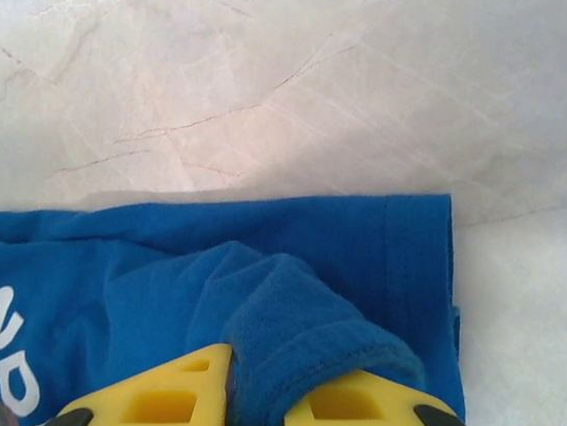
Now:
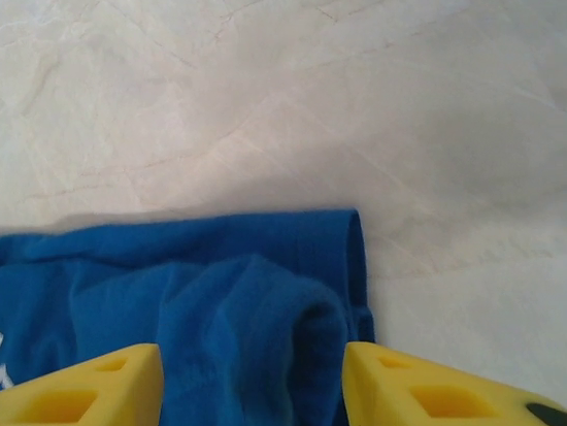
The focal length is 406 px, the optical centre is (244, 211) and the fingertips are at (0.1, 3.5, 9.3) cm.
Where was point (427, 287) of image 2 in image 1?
[520, 231]
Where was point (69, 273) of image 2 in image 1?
[103, 254]
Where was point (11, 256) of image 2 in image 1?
[37, 233]
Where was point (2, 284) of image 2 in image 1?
[26, 262]
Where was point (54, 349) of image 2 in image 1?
[82, 336]
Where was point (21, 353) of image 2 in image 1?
[43, 338]
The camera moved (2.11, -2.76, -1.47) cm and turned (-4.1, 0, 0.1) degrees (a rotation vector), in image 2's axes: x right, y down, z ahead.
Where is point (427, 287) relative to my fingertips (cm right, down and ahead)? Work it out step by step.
Same point in image 1: (520, 231)
Lens distortion: small
Corrected for the turn = (520, 231) rotated by (4.1, 0, -0.1) degrees = (520, 201)
Parallax in x = 520 − 427 = 93 px
Pixels from centre = 520 − 244 = 276 px
Depth = (focal length × move right − pixels from centre × move ahead) / parallax = (406 × 2.11 − 276 × (-1.47)) / 93 = (856.66 − (-405.72)) / 93 = 1262.38 / 93 = 13.6 cm
Right of the camera = (x − centre x) × depth / focal length = (427 − 244) × 13.6 / 406 = 6.1 cm
Down from the camera = (y − centre y) × depth / focal length = (287 − 211) × 13.6 / 406 = 2.5 cm
Offset = (right, down, depth) − fingertips = (6.1, 2.5, 13.6) − (0.1, 3.5, 9.3) = (6.0, -1.0, 4.3) cm
Between the fingers? no
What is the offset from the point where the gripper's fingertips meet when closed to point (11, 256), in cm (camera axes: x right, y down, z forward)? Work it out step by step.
Same point in image 1: (37, 233)
Lens distortion: small
Corrected for the turn = (37, 233) rotated by (4.1, 0, -0.1) degrees = (37, 204)
Parallax in y = 204 − 256 = -52 px
Pixels from centre = 204 − 211 = -7 px
Depth = (focal length × move down − pixels from centre × move ahead) / parallax = (406 × (-2.76) − (-7) × (-1.47)) / (-52) = (-1120.56 − 10.29) / (-52) = -1130.85 / (-52) = 21.7 cm
Right of the camera = (x − centre x) × depth / focal length = (11 − 244) × 21.7 / 406 = -12.5 cm
Down from the camera = (y − centre y) × depth / focal length = (256 − 211) × 21.7 / 406 = 2.4 cm
Offset = (right, down, depth) − fingertips = (-12.5, 2.4, 21.7) − (0.1, 3.5, 9.3) = (-12.6, -1.1, 12.4) cm
Between the fingers? no
